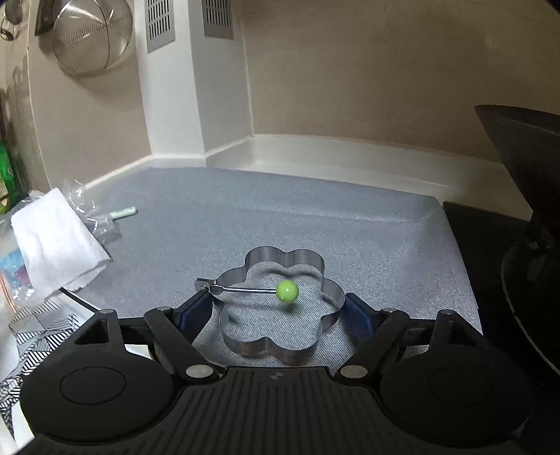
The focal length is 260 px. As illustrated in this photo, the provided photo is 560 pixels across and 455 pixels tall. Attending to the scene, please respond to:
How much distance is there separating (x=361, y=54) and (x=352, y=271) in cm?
36.5

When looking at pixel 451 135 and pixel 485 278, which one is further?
pixel 451 135

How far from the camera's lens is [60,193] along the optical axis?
256 millimetres

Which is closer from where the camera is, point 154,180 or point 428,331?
point 428,331

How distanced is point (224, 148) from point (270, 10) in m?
0.294

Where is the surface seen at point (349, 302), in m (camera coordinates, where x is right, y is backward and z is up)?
(0.035, -0.120, -0.033)

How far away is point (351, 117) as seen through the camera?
1.360 ft

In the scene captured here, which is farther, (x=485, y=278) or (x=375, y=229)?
(x=375, y=229)

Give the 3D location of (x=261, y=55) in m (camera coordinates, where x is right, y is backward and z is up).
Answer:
(-0.031, -0.424, 0.345)

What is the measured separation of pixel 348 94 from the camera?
0.396 meters

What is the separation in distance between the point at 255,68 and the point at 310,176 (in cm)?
24.6

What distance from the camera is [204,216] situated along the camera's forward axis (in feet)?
1.054

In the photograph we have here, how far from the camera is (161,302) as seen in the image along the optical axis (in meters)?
0.194

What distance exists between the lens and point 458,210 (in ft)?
0.944

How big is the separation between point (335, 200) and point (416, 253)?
5.22 inches

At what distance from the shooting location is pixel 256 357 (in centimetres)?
11.8

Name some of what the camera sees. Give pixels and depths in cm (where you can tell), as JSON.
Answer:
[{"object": "grey mat", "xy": [280, 217], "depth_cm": 30.1}, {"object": "flower-shaped steel egg ring", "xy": [280, 300]}, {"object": "black stove", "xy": [507, 280]}, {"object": "small pale green stick", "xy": [124, 212], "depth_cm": 33.8}, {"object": "white paper napkin", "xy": [56, 241], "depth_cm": 22.2}]

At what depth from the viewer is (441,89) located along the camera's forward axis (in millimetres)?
315
